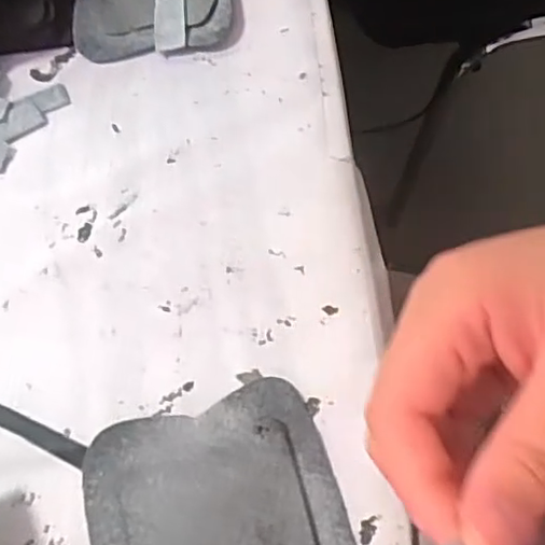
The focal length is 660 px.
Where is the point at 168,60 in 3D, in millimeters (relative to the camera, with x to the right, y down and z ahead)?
(-64, -132, 410)

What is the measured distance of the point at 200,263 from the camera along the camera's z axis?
0.335 metres

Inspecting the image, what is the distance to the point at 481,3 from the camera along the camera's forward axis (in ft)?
2.932

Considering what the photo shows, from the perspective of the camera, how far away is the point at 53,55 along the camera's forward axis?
0.418 metres

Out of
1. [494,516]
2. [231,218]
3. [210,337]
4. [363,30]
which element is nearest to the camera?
[494,516]

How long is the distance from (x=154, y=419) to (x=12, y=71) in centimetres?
24.7

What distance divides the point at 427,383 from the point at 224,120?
9.81 inches

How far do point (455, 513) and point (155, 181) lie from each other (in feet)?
0.821

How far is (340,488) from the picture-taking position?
277mm

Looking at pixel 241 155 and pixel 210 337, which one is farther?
pixel 241 155

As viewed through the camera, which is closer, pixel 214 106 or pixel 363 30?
pixel 214 106

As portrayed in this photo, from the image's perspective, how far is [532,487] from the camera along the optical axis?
0.537 feet

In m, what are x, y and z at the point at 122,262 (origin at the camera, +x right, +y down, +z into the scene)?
(-0.075, -0.005, 0.339)

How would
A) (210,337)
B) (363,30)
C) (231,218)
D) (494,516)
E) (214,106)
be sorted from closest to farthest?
(494,516), (210,337), (231,218), (214,106), (363,30)

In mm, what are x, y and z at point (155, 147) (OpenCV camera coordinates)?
(-66, -71, 375)

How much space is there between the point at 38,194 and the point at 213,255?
4.23 inches

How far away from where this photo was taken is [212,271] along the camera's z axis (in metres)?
0.332

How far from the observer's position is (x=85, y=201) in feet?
1.187

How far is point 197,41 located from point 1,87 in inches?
4.72

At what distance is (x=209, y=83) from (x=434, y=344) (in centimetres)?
27.2

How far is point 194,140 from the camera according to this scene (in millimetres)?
376

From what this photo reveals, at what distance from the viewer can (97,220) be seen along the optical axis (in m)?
0.355
